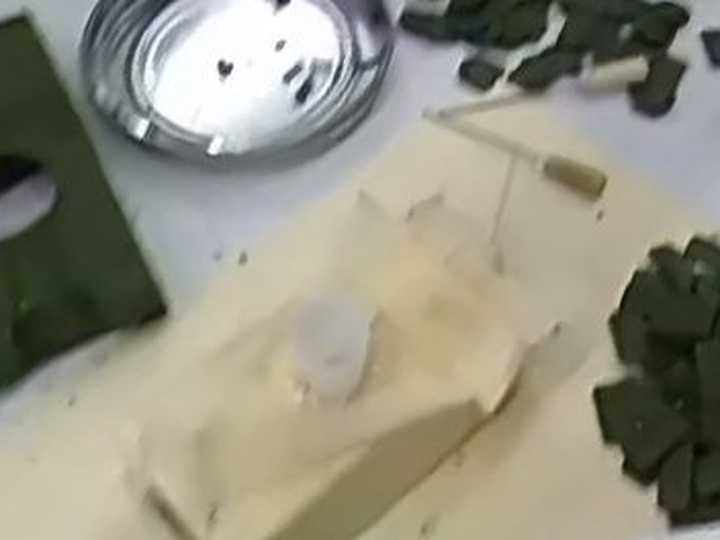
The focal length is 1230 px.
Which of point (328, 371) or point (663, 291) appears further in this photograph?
point (663, 291)

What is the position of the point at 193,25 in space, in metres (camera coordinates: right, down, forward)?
(-0.045, -0.066, 0.330)

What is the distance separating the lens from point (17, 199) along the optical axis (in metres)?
0.277

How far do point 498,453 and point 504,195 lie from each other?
0.216ft

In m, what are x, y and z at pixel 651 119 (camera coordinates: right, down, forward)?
(0.074, -0.038, 0.307)

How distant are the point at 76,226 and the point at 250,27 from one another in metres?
0.084

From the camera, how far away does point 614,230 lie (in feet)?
0.945

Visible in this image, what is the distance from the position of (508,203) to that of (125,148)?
0.311 ft

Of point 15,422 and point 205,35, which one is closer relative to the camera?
point 15,422

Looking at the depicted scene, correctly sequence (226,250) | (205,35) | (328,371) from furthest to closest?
(205,35), (226,250), (328,371)

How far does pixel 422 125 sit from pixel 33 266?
0.333 ft

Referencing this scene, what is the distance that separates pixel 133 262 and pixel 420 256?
0.071 m

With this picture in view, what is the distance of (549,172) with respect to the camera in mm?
297

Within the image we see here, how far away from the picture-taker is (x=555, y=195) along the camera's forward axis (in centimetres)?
29.4

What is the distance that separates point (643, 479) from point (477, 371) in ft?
0.164

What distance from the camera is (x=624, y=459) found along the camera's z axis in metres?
0.255

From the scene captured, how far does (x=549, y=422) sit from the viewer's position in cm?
26.2

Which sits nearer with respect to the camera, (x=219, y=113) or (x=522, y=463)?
(x=522, y=463)

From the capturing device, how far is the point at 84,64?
0.320 meters

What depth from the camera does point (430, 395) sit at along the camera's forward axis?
0.747ft

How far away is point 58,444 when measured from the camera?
0.266m

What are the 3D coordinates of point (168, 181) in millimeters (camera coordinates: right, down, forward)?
(-47, -22, 300)

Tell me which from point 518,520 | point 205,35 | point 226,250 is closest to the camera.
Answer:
point 518,520
